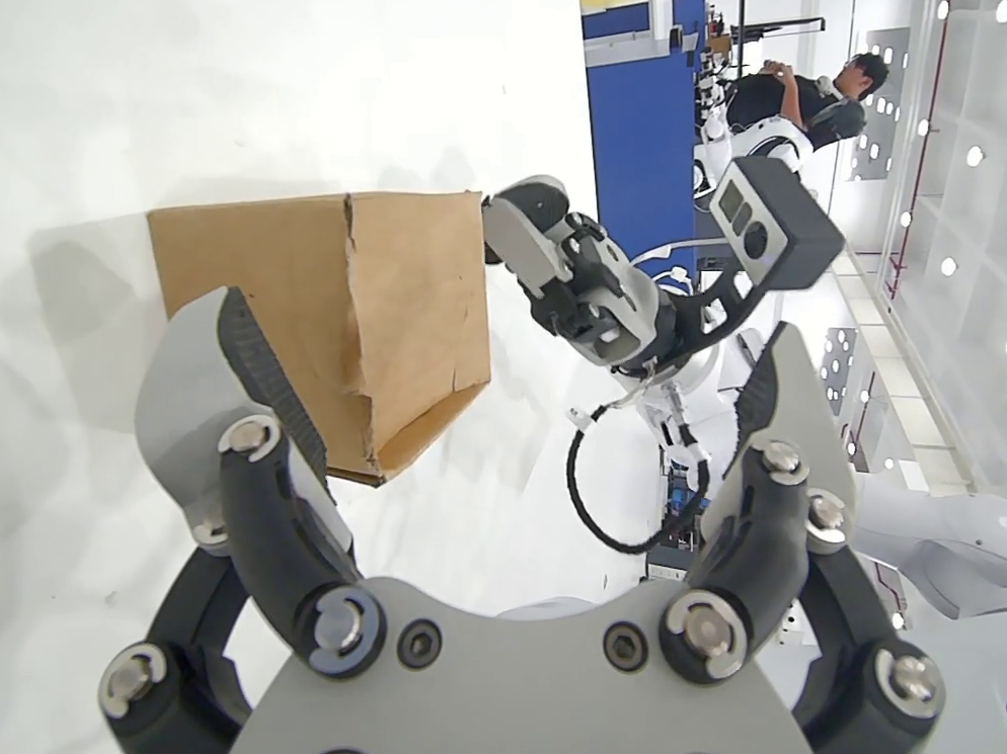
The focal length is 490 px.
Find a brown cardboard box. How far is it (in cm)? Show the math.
Position in the image: (364, 294)
Endpoints: (313, 198), (335, 474)
Apparent size = √((335 - 313)² + (474 - 198)²) = 277 px
True size ≈ 8.3 cm
Depth = focal length · true size / apparent size = 490 · 8.3 / 277 = 14.7 cm
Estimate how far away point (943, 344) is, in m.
5.897
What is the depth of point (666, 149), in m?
1.157
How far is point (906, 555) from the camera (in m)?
0.492
